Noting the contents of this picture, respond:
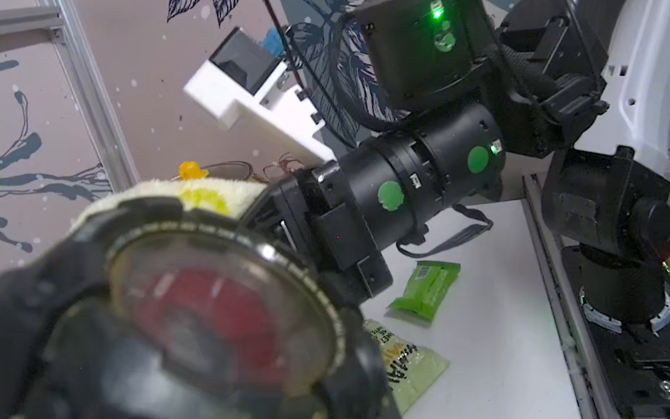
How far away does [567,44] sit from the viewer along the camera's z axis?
0.895 ft

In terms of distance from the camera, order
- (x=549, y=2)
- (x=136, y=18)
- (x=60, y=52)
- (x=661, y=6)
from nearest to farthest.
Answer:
(x=549, y=2), (x=661, y=6), (x=136, y=18), (x=60, y=52)

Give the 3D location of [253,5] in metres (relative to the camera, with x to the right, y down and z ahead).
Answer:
(-0.126, -0.297, 0.660)

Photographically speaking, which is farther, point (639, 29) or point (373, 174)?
point (639, 29)

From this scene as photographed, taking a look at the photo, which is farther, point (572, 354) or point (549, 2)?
point (572, 354)

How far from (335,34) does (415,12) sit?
0.450 metres

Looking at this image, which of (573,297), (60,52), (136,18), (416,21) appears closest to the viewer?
(416,21)

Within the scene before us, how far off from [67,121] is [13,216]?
181 mm

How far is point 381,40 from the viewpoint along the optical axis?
23.3 cm

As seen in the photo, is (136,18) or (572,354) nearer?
(572,354)

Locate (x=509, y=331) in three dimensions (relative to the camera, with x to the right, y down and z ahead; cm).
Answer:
(17.0, 10.6, 45.3)

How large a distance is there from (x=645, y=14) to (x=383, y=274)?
290 mm

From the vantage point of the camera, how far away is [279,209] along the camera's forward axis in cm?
23.6

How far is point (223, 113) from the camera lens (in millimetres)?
235

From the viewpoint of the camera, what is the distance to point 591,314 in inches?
16.44

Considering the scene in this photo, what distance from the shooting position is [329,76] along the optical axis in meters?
0.689

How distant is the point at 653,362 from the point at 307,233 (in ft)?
1.008

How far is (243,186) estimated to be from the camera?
0.256m

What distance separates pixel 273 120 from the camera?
243 mm

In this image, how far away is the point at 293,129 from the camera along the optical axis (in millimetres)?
251

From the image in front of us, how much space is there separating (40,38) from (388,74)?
2.561 feet

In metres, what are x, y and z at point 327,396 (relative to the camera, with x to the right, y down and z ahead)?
(-0.001, 0.021, 0.060)

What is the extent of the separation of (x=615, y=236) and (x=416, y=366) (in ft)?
0.665
